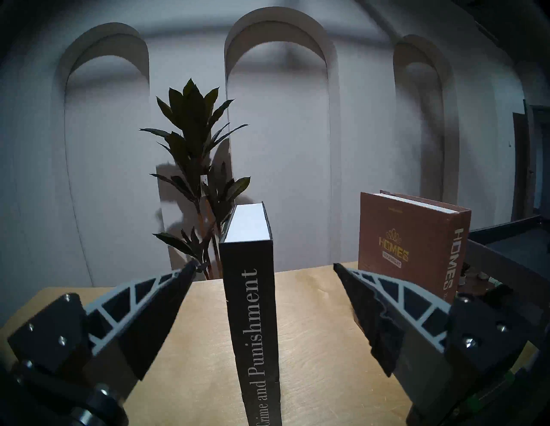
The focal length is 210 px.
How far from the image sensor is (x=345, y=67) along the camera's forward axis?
1.38 meters

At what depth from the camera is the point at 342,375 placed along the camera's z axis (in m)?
0.29

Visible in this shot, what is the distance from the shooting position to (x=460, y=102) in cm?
157.8

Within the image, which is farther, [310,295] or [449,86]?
[449,86]

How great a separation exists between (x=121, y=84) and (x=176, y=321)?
1.70 m

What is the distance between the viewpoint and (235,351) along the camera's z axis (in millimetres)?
171

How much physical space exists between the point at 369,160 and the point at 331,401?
5.229ft

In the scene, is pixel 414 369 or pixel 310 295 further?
pixel 310 295

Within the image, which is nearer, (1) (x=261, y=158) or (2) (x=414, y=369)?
(2) (x=414, y=369)

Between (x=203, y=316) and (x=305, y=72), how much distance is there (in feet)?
5.71

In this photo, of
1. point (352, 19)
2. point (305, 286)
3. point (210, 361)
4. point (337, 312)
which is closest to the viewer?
point (210, 361)

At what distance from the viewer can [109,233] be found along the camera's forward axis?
58.84 inches

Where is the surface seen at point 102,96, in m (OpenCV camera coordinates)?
(-1.225, -0.844, 1.295)

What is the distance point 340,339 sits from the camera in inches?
14.29

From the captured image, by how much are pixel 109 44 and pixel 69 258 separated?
5.438 ft

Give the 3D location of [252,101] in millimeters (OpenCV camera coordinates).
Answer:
(-124, -815, 1503)

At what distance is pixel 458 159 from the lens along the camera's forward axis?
5.537 feet

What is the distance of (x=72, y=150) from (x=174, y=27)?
3.818 feet

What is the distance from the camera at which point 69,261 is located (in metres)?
1.33

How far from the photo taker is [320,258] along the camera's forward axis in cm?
183.7

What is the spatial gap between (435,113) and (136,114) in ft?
8.59

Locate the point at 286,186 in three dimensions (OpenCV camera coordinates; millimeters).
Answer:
(135, -199, 1667)

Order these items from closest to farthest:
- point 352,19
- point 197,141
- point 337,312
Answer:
point 337,312 < point 197,141 < point 352,19
